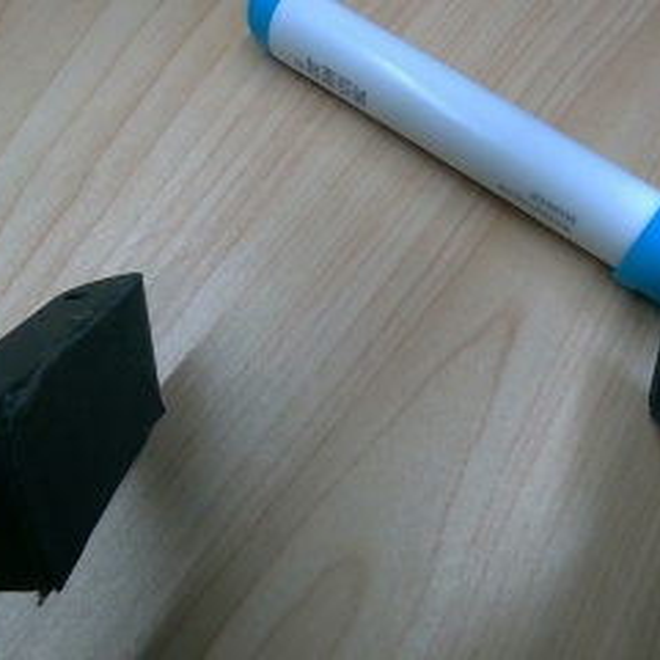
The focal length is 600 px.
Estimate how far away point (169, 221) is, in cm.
11.3
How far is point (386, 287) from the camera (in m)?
0.108
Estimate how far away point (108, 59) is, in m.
0.128
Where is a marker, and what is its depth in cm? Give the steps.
Position in the image: (653, 235)
Endpoints: (571, 237), (613, 162)
Apparent span = √((613 − 571)² + (237 − 162)²) = 86 px
True span ≈ 1.4 cm
Distance = focal length × true span / apparent span = 600 × 1.4 / 86 = 9.8 cm
